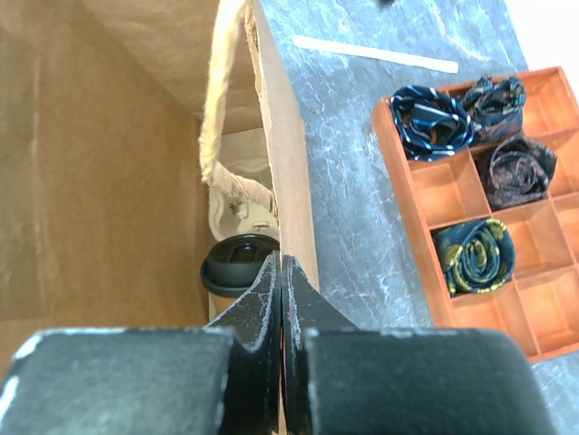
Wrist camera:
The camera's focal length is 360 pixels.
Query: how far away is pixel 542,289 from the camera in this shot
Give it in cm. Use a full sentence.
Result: The distance from the camera to pixel 542,289 is 46.5 cm.
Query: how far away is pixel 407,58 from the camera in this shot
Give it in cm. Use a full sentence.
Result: The distance from the camera to pixel 407,58 is 52.4 cm.
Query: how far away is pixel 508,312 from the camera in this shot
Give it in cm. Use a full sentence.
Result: The distance from the camera to pixel 508,312 is 43.7 cm.
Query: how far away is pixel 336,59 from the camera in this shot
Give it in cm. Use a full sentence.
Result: The distance from the camera to pixel 336,59 is 51.3 cm.
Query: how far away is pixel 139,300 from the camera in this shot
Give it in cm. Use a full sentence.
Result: The distance from the camera to pixel 139,300 is 26.6 cm.
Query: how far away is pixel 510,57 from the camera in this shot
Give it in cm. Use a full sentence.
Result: The distance from the camera to pixel 510,57 is 54.0 cm.
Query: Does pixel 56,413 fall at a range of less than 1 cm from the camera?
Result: Nope
